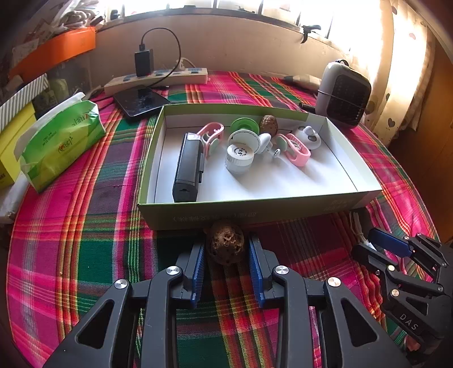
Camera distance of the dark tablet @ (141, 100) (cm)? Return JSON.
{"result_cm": 24.8}
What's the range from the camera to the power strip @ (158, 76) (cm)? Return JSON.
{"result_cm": 30.5}
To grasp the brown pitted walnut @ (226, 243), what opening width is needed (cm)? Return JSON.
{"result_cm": 2.4}
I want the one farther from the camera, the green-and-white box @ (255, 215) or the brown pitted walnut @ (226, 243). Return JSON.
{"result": "green-and-white box"}
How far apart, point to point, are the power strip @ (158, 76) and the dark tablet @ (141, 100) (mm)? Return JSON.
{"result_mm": 114}
